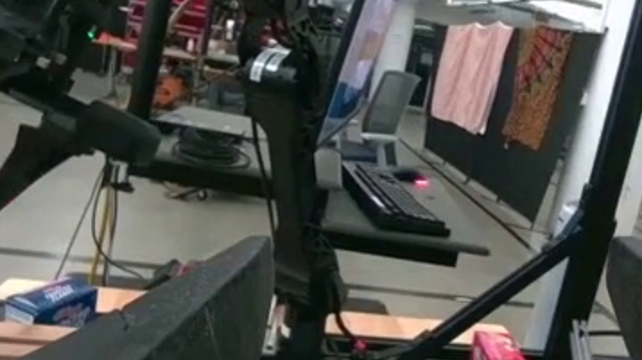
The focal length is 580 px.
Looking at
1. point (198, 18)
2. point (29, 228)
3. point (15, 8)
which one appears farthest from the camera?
point (198, 18)

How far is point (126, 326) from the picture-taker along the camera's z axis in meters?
0.074

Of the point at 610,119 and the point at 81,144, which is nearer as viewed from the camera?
the point at 81,144

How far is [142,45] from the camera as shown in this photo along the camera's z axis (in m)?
1.167

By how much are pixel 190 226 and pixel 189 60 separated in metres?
1.636

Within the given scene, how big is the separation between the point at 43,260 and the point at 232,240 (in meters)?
0.908

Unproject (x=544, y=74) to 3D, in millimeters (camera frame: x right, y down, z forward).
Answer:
(1817, -861, 4527)

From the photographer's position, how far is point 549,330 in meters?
0.792

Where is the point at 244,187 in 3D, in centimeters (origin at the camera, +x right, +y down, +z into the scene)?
(-14.1, 1.3, 113.4)

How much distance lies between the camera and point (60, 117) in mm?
361

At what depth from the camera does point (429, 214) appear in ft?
4.069

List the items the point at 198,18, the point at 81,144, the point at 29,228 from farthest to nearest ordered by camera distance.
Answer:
1. the point at 198,18
2. the point at 29,228
3. the point at 81,144

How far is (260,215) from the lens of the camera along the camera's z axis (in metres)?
3.763

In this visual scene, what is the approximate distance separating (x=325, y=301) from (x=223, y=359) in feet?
2.179

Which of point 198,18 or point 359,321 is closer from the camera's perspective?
point 359,321

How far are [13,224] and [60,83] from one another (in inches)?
120.80

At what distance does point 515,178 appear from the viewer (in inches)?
189.17

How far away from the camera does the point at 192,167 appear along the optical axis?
44.28 inches

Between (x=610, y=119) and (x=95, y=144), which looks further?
(x=610, y=119)

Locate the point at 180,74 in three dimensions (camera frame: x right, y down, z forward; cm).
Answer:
(-107.9, -82.8, 466.0)

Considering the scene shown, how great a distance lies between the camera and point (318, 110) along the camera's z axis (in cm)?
59.8

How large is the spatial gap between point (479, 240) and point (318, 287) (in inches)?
22.58

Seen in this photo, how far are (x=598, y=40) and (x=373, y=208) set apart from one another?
12.745 feet
